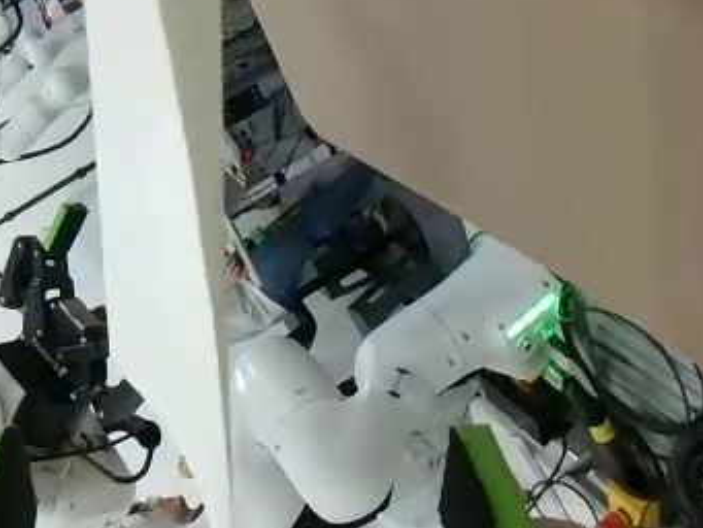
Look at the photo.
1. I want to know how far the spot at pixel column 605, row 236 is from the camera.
about 19.1 inches
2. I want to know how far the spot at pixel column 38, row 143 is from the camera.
about 92.4 inches
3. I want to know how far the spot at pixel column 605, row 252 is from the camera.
about 19.6 inches
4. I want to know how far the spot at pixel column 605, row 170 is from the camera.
about 17.4 inches
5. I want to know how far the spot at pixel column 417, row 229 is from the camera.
about 133.7 inches
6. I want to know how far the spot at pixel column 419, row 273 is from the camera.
about 136.0 inches
